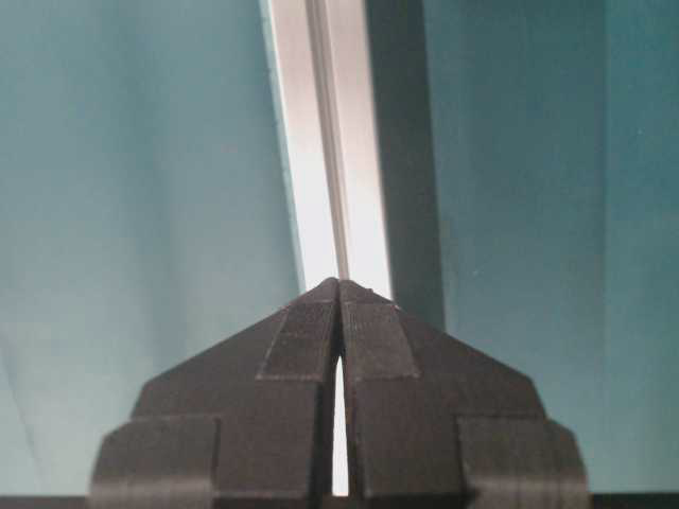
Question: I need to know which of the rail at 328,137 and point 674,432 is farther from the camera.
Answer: point 674,432

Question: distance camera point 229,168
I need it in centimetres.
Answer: 27.7 centimetres

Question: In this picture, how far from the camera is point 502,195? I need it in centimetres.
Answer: 27.4 centimetres

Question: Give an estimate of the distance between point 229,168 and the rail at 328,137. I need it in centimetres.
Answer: 6.6 centimetres

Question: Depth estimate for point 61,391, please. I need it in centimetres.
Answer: 31.4 centimetres

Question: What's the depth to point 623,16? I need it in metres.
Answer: 0.250 metres

